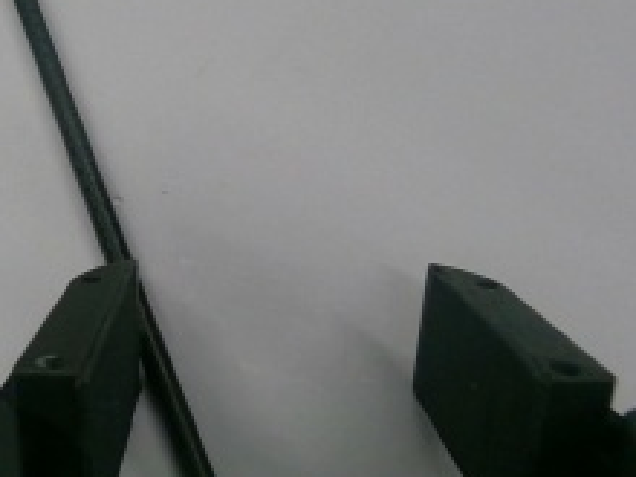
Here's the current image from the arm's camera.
Does the point at x=452, y=435 appear deeper in the image than the point at x=368, y=409?

No

how far is the thin black rod @ x=108, y=221 from the point at x=556, y=299 in real life

Approx. 9 cm

Depth estimate for the thin black rod @ x=108, y=221, please.

Approx. 12 cm

Work out how far the point at x=73, y=469 is from the point at x=215, y=206.

Approx. 7 cm

Tell me which of the point at x=145, y=359 and the point at x=556, y=299 sits nearer to the lens.

The point at x=145, y=359

Checking: how far is the point at x=145, y=359 from the point at x=484, y=18?

Approx. 12 cm

How far off is the point at x=484, y=18 from whoever took this picture?

Approx. 17 cm

Let me know the depth of the point at x=73, y=469.

Approx. 6 cm

